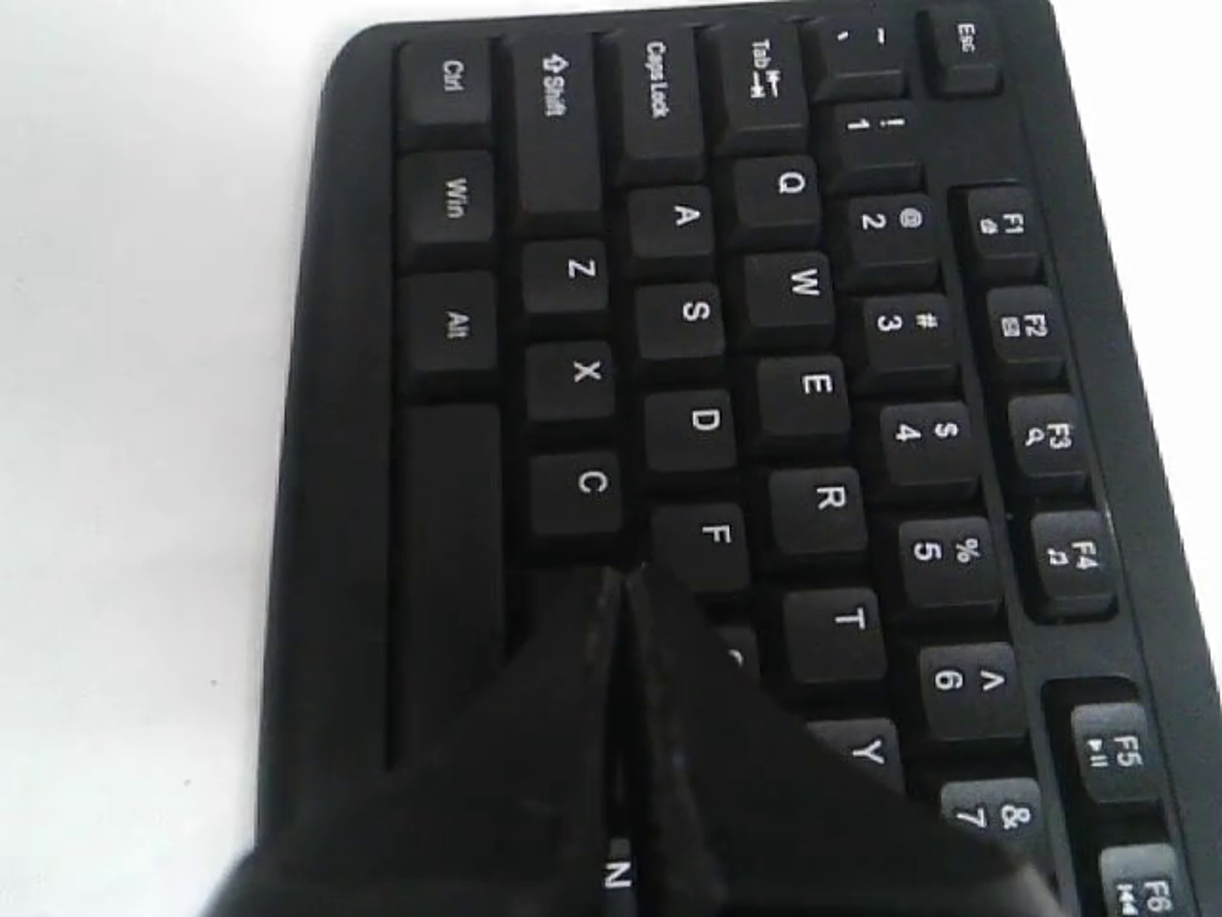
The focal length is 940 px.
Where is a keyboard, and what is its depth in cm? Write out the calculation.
Location: (732, 295)
Endpoints: (283, 458), (1158, 458)
Apparent size = 1158 - 283 = 875 px
True size ~ 14.4 cm
Depth = focal length * true size / apparent size = 940 * 14.4 / 875 = 15.5 cm
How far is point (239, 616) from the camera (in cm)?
16.3
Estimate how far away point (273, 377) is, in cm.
17.5
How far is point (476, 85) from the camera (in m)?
0.17
